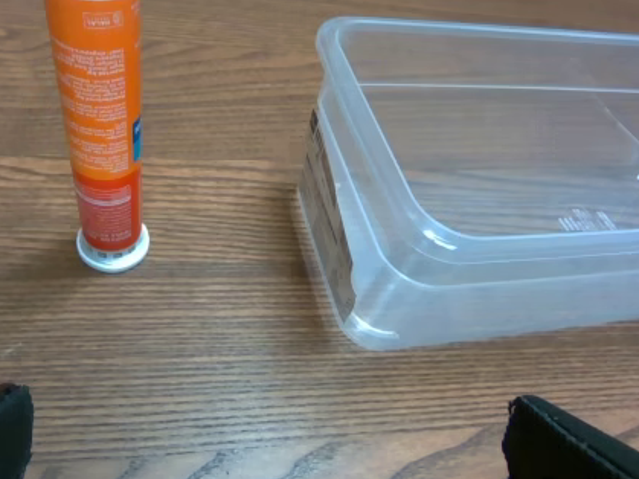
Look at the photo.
Input: Is point <80, 92> less than 80 mm from the camera? Write 1 for yes and 0 for no.
Output: 0
Input: Tell me the distance between the camera and point <363, 127>. Measure in mm.
Output: 186
Input: camera to point <531, 241> distance pls
Measure in mm.
Output: 179
Input: i need the depth for point <542, 115>
Measure in mm.
Output: 298
Input: Please report the distance between the lens and point <635, 376>. Measure in mm.
Output: 275
